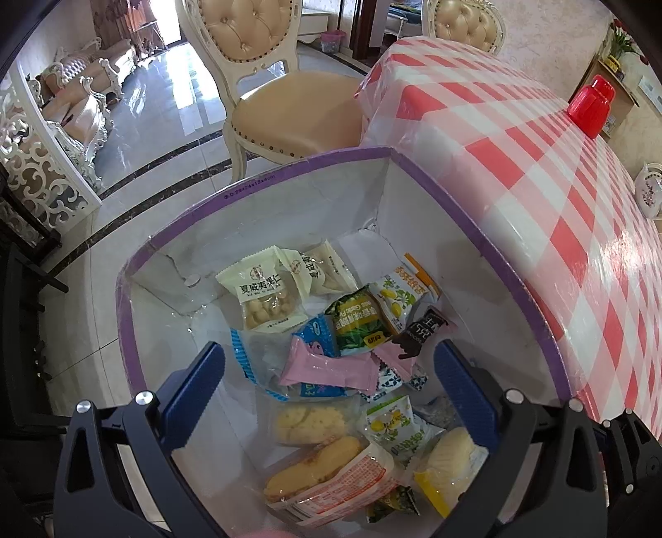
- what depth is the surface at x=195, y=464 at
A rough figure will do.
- about 5 in
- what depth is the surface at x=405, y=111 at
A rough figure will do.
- about 9 in
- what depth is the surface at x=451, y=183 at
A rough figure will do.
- about 7 in
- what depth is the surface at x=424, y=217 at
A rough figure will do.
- about 8 in
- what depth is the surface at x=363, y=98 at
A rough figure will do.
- about 17 in
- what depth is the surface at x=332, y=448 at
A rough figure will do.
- about 7 in
